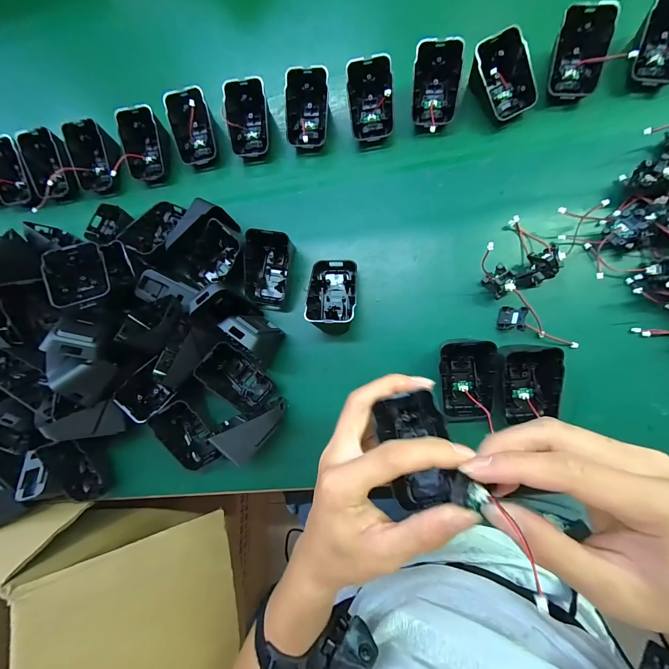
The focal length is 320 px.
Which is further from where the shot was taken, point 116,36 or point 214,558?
point 116,36

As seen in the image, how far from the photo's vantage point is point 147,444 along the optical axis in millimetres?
345

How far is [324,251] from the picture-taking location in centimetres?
32.1

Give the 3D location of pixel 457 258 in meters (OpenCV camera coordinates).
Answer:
(0.118, -0.073, 0.302)

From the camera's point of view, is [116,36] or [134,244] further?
[116,36]

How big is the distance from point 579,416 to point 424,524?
0.191 m

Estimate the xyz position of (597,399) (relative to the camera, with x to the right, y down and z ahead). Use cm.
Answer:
(22.7, 5.7, 27.4)

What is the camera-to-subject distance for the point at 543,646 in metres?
0.256

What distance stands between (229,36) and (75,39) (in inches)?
10.93

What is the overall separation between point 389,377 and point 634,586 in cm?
14.9

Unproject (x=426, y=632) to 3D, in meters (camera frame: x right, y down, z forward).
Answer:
(0.079, 0.256, 0.272)

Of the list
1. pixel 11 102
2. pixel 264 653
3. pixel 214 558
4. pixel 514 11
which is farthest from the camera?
pixel 514 11

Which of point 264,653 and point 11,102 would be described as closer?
point 264,653

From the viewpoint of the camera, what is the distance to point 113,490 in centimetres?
32.3

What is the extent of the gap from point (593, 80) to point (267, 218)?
0.332 metres

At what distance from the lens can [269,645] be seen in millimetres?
244

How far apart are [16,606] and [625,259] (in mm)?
597

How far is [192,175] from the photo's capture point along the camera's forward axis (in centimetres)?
35.8

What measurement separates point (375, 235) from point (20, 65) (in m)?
0.729

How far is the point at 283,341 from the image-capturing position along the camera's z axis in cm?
31.7

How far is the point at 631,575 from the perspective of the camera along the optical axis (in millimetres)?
146

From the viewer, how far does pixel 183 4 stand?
59.4 cm

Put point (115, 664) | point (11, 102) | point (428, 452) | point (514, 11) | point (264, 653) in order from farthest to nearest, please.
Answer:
point (514, 11)
point (11, 102)
point (115, 664)
point (264, 653)
point (428, 452)
